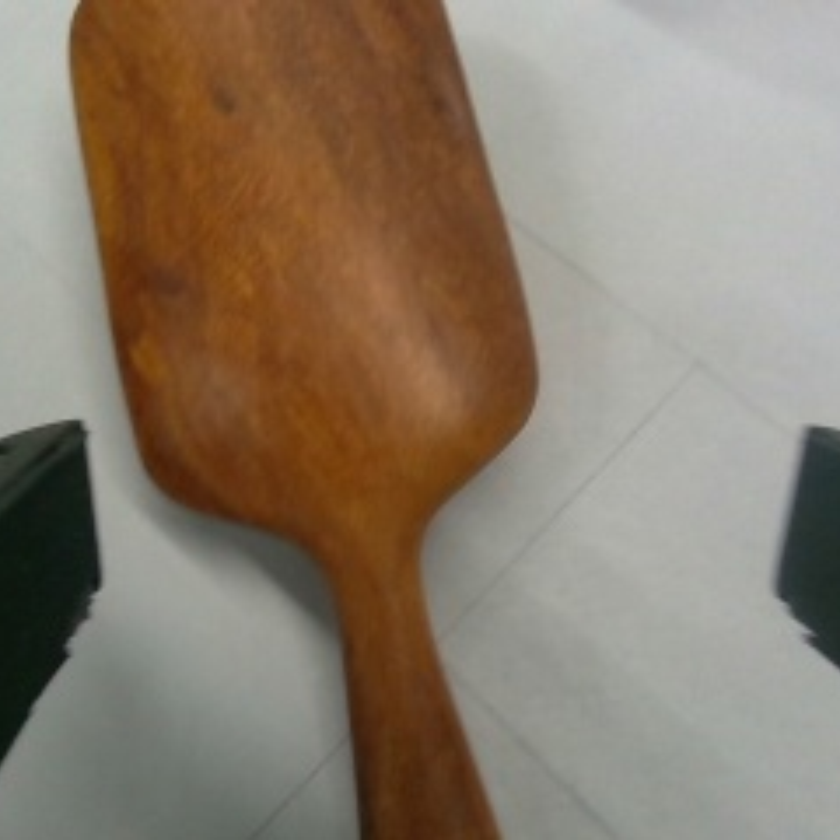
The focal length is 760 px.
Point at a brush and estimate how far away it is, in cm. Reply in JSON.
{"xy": [302, 264], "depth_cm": 14.3}
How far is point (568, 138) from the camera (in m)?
0.20
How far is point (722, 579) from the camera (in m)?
0.16
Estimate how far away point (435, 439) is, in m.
0.13
